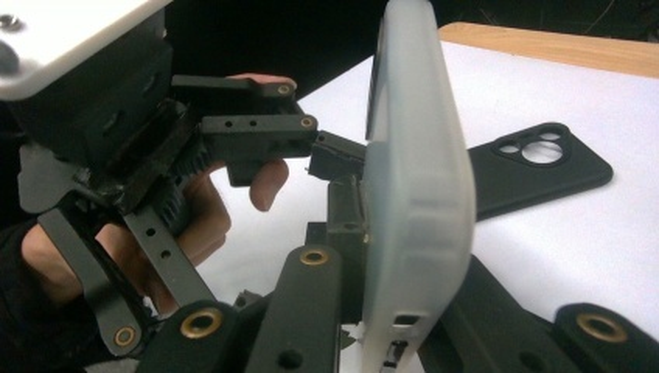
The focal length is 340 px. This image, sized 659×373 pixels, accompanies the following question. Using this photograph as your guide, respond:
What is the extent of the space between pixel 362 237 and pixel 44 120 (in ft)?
0.31

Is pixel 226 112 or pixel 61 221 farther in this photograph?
pixel 226 112

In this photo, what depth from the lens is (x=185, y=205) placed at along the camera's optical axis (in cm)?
17.3

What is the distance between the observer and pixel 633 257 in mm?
208

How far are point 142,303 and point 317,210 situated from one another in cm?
23.1

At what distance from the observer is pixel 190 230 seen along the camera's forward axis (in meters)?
0.17

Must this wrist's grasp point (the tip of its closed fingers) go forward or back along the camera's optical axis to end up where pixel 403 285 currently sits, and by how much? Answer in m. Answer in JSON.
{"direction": "back", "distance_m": 0.054}

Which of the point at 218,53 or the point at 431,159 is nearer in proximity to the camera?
the point at 431,159

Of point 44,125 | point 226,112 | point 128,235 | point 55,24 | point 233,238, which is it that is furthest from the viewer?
point 233,238

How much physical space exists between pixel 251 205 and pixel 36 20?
0.994ft

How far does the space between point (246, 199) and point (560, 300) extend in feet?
0.98

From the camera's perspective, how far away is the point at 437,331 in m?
0.07

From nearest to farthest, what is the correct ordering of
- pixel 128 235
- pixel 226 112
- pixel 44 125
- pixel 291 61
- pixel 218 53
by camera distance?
pixel 44 125
pixel 128 235
pixel 226 112
pixel 218 53
pixel 291 61

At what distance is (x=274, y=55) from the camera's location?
102.7 centimetres

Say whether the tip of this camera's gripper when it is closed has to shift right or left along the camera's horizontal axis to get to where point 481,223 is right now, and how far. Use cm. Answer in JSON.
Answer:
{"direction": "right", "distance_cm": 10.9}

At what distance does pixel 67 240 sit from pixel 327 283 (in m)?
0.09

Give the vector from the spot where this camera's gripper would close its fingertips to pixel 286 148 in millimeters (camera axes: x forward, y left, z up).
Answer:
(34, 27, 23)

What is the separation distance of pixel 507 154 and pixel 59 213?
30.1cm

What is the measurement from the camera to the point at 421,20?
0.08 m

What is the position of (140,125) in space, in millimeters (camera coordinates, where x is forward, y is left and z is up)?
(127, 71, 23)

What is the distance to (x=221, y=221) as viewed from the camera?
18.3 centimetres

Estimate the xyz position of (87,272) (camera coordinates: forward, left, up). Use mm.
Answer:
(103, 74, -27)

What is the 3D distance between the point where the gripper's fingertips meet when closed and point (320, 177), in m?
0.05

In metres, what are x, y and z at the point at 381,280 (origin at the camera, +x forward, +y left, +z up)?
(0.062, -0.010, -0.017)

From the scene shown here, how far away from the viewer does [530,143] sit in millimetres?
290

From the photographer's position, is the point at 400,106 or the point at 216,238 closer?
the point at 400,106

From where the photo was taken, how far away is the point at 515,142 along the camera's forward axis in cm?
29.5
